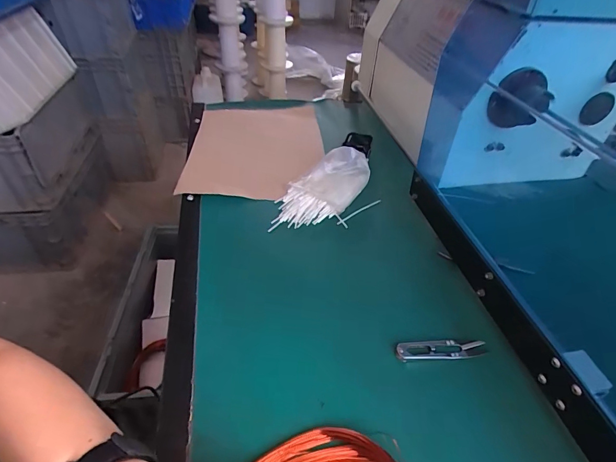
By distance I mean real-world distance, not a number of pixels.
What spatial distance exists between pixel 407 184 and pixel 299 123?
312mm

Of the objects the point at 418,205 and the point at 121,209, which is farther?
the point at 121,209

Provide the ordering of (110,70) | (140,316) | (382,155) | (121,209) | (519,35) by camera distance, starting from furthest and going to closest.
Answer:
(121,209), (110,70), (140,316), (382,155), (519,35)

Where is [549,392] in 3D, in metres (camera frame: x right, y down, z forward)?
(0.233, 0.155, 0.343)

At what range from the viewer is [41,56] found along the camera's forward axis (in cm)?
131.5

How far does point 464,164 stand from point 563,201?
173 mm

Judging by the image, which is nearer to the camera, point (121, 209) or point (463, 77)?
point (463, 77)

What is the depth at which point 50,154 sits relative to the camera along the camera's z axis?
4.207 feet

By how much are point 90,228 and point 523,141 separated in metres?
1.713

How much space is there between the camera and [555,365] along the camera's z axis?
12.95 inches

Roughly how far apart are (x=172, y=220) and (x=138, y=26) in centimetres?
91.1

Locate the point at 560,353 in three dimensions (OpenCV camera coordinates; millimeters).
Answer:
(233, 113, 330)

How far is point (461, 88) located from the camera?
1.780 ft

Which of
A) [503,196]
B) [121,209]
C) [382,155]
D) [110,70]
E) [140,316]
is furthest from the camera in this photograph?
[121,209]

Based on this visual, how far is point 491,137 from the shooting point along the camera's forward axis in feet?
1.981

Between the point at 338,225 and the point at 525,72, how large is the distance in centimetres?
35.4

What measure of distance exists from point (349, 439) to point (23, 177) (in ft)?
4.412

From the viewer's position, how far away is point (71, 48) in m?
1.520

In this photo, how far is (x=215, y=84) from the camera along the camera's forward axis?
8.110 feet

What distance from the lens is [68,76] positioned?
1441 mm

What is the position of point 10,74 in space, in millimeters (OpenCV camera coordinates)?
(-895, -472, 1147)

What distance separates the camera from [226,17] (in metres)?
2.271

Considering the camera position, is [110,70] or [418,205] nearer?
[418,205]
